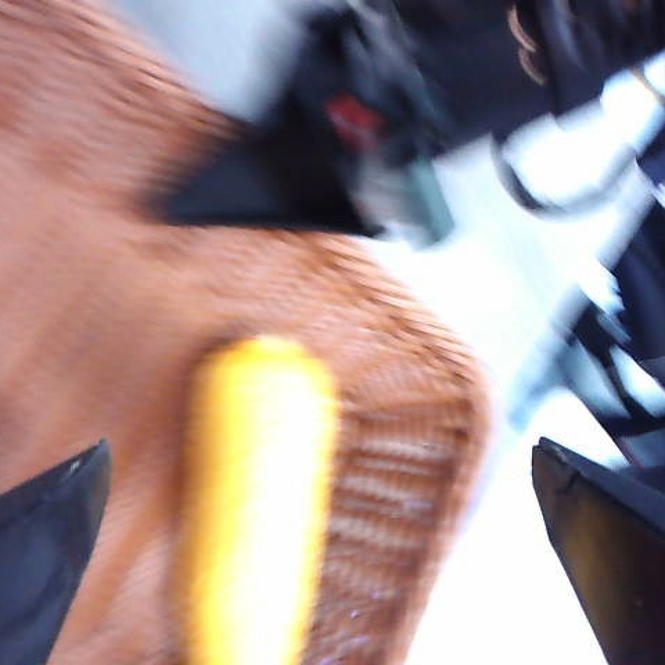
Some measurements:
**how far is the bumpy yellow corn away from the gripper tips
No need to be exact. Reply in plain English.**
The gap is 5 inches.

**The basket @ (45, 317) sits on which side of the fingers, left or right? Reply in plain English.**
From what I can see, left.

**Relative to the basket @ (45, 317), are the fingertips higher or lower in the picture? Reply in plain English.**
The fingertips are lower in the picture.

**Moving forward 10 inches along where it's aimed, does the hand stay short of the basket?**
No.

